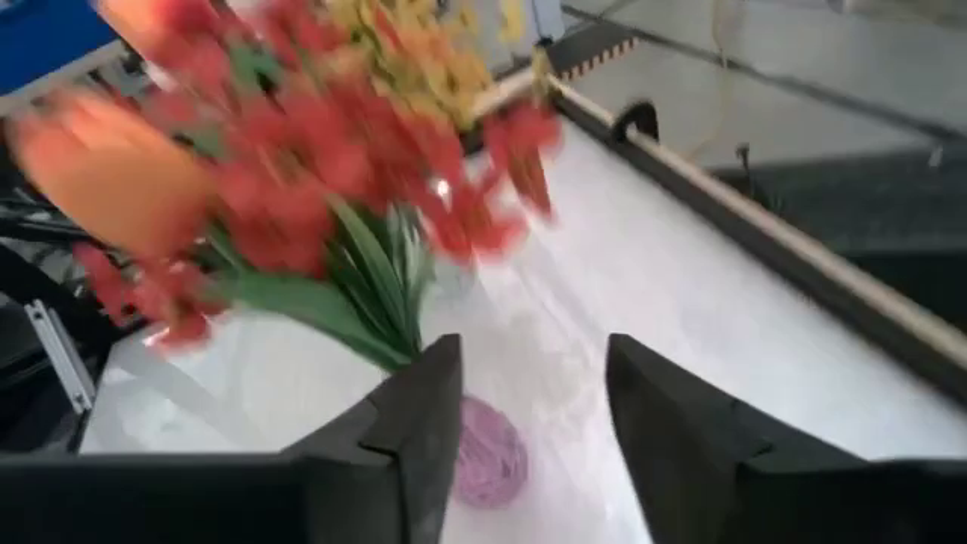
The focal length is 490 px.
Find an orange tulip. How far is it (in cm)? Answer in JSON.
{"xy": [115, 174], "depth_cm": 13.1}
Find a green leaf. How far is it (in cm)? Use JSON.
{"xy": [304, 299], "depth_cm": 18.0}
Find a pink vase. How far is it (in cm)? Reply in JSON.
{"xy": [491, 458], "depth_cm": 34.3}
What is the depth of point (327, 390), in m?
0.496
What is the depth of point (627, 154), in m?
0.586
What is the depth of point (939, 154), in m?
0.782
